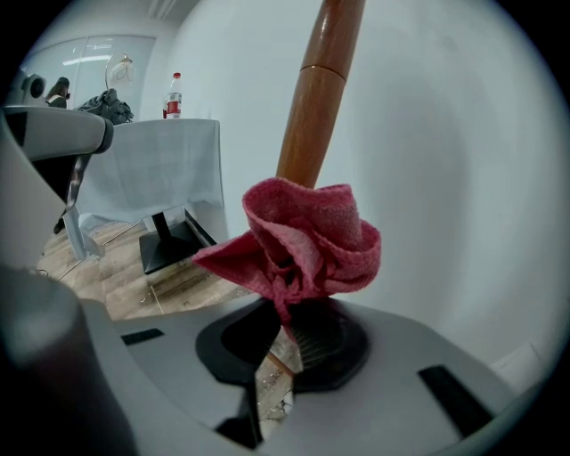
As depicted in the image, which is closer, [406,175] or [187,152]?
[406,175]

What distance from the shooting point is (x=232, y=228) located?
0.536m

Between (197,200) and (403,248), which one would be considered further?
(197,200)

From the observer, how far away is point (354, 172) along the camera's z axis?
0.238 metres

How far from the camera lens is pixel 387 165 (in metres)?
0.199

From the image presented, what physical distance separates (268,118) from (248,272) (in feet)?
1.246

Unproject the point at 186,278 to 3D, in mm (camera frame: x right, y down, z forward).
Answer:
(-479, 238, 528)

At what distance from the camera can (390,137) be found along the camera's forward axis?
179 millimetres

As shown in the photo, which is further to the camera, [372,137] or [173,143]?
[173,143]

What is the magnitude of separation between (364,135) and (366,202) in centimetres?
12.9

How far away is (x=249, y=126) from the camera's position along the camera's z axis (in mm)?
338

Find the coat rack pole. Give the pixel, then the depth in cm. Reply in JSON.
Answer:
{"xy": [313, 116], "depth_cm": 8.4}

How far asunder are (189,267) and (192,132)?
601 millimetres

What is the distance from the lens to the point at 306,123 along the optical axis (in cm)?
8.8

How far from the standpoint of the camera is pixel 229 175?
0.455 metres

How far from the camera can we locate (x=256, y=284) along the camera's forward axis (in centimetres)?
9.5

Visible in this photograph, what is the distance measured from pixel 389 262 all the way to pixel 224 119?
664 millimetres

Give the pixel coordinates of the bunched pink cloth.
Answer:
(308, 235)

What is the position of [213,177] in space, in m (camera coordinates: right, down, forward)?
(-0.307, -0.207, 0.494)
